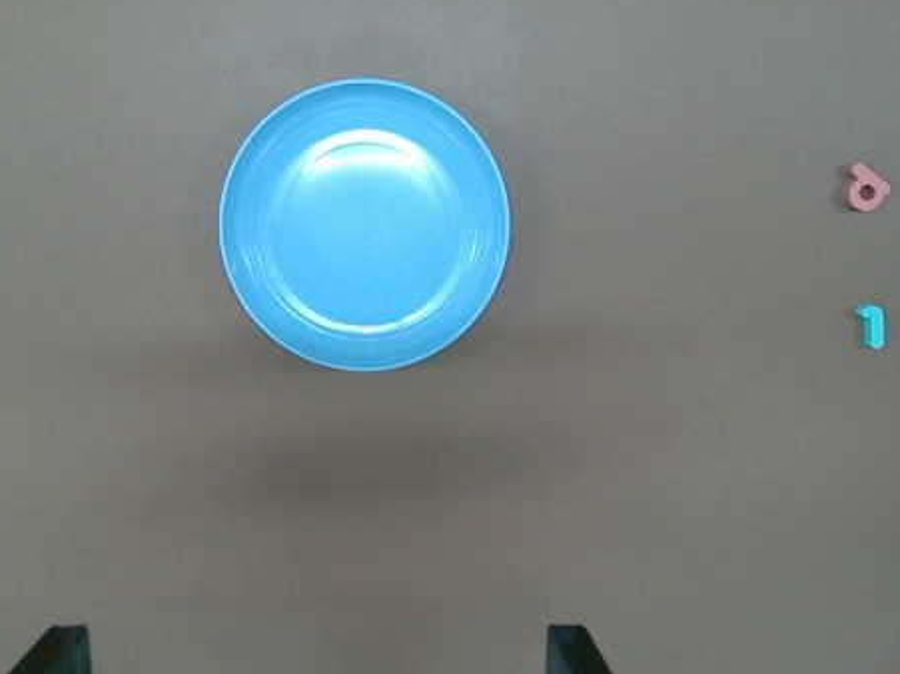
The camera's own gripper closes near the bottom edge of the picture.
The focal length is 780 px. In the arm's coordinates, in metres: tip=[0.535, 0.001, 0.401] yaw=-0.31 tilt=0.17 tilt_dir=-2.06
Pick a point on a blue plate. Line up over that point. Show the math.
Blue plate: pixel (366, 206)
Spot straight below the gripper: (370, 297)
Error right in the image ≈ -0.001 m
Error up in the image ≈ 0.063 m
Image right, in the arm's axes = (cos(yaw), sin(yaw)) = (cos(-0.31), sin(-0.31)) = (0.952, -0.305)
Image up, in the arm's axes = (-sin(yaw), cos(yaw)) = (0.305, 0.952)
Move = error right * image right + error up * image up = -0.001 * (0.952, -0.305) + 0.063 * (0.305, 0.952) = (0.018, 0.060) m
Goal = tip + move = (0.535, 0.001) + (0.018, 0.060) = (0.553, 0.061) m
Distance to move = sqrt(0.018^2 + 0.060^2) = 0.063 m
Already lined up (within 0.02 m)? 0.063 >= 0.02, so no
